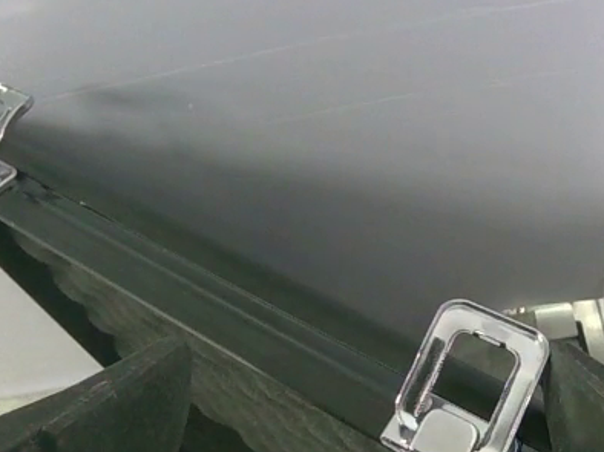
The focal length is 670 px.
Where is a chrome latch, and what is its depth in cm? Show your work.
Pixel: (459, 445)
Edges: (408, 374), (520, 421)
Size in the image = sqrt((520 - 408)^2 + (421 - 374)^2) = 121 px
Real size ≈ 2.6 cm
Depth = focal length * real size / size in the image = 670 * 2.6 / 121 = 14.4 cm
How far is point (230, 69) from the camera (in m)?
0.24
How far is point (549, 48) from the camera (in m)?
0.24
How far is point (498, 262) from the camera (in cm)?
36.9
